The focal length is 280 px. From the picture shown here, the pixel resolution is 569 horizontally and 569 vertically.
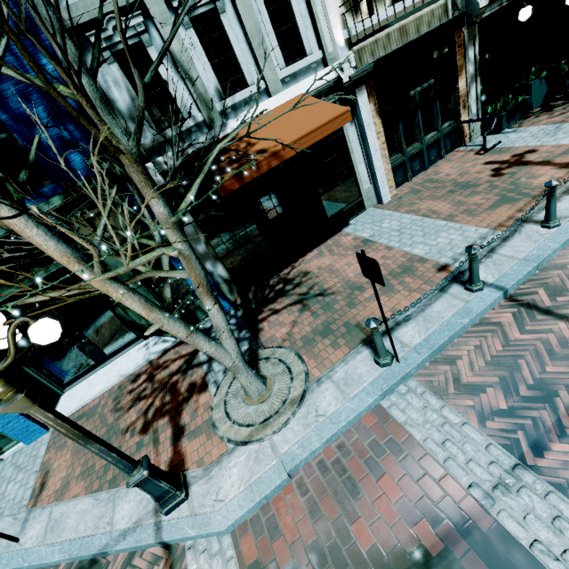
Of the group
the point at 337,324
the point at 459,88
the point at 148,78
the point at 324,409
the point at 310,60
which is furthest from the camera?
the point at 459,88

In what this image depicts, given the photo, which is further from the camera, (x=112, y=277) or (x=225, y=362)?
(x=225, y=362)

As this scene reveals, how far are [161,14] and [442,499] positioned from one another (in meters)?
8.38

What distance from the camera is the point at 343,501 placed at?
10.9 ft

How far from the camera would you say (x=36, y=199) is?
5297 mm

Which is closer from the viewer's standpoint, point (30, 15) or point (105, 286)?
point (105, 286)

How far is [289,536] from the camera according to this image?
10.8 feet

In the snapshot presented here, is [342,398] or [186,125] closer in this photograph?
[342,398]

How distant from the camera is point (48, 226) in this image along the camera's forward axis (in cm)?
526

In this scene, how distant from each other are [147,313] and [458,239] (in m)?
5.90

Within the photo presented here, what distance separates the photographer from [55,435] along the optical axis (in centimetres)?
640

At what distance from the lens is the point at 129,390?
654cm

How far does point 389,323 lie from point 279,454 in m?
2.71

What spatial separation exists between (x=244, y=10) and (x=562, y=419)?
8264 millimetres

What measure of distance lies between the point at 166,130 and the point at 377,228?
17.8 feet

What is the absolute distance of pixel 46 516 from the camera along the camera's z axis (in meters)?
4.73

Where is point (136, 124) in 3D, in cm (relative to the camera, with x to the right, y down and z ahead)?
(-150, -163, 288)

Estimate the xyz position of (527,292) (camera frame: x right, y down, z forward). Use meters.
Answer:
(3.80, 0.12, 4.44)

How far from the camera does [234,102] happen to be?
6.21 meters

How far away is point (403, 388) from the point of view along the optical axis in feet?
13.4

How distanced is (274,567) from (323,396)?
6.53 ft

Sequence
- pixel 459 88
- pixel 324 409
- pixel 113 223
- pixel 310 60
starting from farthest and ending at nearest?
pixel 459 88 → pixel 310 60 → pixel 113 223 → pixel 324 409

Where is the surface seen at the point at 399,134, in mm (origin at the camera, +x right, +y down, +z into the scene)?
(3332, -4336, 8234)
